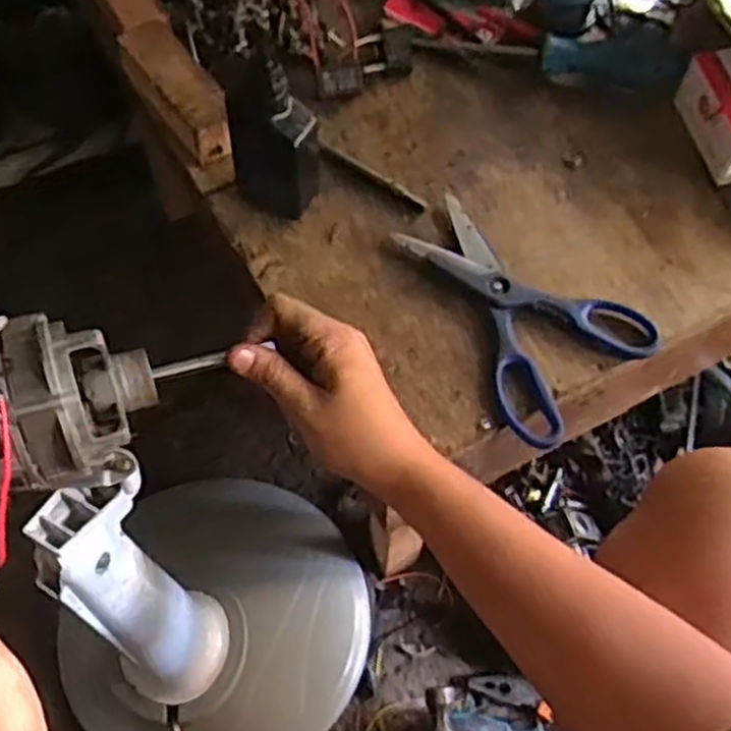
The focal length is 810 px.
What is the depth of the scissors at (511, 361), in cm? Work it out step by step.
Edges: (391, 243), (561, 416)
Actual span parallel to the image plane ≈ 16.8 cm
Span in pixels = √((561 − 391)² + (416 − 243)²) = 243 px
Depth = focal length × actual span ÷ span in pixels = 810 × 16.8 ÷ 243 = 56.0 cm
